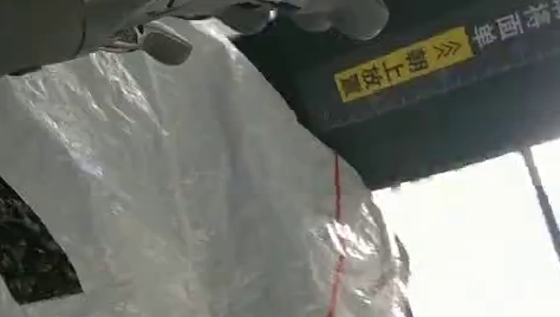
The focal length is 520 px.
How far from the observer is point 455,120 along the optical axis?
0.924 ft

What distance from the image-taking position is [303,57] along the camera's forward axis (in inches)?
11.52

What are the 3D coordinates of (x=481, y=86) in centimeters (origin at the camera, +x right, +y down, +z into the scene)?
(10.5, -3.8, 27.5)

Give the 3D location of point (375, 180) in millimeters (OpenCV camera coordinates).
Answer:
(54, 12, 299)

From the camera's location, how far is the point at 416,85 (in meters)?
0.28

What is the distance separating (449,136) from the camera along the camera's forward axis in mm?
284

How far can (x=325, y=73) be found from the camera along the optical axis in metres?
0.29

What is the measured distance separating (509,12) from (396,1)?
0.06 meters

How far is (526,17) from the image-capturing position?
0.26 meters

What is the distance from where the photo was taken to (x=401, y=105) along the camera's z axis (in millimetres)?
286

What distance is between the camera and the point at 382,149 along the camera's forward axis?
0.29m

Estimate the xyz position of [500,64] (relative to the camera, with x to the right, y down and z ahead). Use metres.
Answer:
(0.113, -0.048, 0.270)

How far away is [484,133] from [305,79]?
0.330 feet

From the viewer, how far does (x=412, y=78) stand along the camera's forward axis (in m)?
0.28
